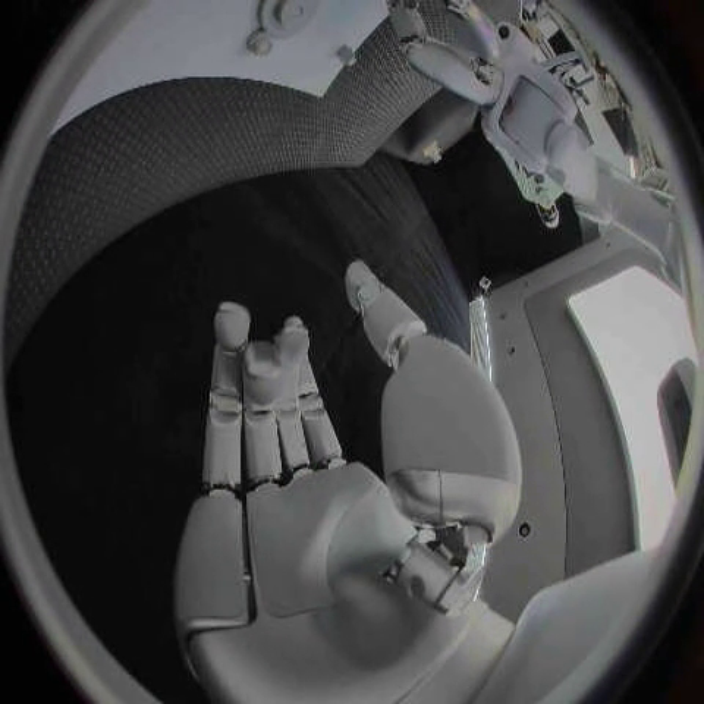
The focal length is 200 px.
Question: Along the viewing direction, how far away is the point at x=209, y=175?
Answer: Around 202 mm.

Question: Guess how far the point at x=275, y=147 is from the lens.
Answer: Around 264 mm.

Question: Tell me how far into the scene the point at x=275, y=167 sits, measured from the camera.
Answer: Maybe 317 mm.

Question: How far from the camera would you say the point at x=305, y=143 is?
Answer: Estimated at 315 mm.

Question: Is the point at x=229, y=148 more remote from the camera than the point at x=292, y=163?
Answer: no

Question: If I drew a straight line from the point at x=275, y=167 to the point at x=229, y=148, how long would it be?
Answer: I'd say 142 mm.

